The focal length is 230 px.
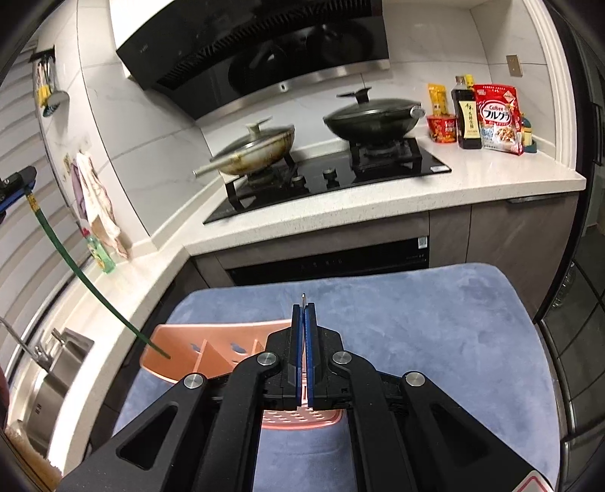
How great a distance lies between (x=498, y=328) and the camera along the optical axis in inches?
9.09

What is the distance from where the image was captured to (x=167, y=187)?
0.755 m

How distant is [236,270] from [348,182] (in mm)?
413

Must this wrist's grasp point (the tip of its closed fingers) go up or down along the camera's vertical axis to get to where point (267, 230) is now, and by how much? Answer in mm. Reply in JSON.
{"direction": "up", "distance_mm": 96}

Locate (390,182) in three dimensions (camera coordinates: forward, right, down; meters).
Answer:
(0.546, 0.216, -0.181)

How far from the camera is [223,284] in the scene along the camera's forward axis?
2.415 feet

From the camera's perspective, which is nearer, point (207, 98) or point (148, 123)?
point (148, 123)

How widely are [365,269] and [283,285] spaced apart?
0.882 feet

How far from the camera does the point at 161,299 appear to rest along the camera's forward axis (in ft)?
1.729

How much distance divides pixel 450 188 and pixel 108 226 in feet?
3.329

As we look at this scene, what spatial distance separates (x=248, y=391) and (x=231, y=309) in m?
0.400

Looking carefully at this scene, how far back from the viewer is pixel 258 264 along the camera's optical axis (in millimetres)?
663

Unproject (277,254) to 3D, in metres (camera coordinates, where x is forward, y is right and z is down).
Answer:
(0.622, -0.071, 0.001)

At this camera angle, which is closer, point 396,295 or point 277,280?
point 396,295

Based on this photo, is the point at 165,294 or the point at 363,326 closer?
the point at 363,326

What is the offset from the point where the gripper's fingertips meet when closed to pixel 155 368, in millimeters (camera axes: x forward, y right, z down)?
(66, -163, 88)

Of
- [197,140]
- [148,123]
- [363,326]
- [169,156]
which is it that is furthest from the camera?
[197,140]

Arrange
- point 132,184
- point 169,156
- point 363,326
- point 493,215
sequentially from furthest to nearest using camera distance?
point 169,156, point 132,184, point 493,215, point 363,326

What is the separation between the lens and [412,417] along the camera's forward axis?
0.051 meters

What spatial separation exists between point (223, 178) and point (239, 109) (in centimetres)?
38.1

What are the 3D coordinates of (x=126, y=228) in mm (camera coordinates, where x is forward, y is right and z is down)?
(648, -623, -93)

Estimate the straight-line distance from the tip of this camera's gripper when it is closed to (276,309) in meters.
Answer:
0.283

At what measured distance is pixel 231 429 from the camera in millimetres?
47

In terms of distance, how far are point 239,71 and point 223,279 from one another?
31.18 inches

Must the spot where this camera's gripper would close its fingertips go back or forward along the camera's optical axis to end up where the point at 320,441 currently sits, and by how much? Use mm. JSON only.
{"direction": "forward", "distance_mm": 78}

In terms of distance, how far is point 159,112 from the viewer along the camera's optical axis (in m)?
0.692

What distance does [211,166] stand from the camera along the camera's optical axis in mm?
533
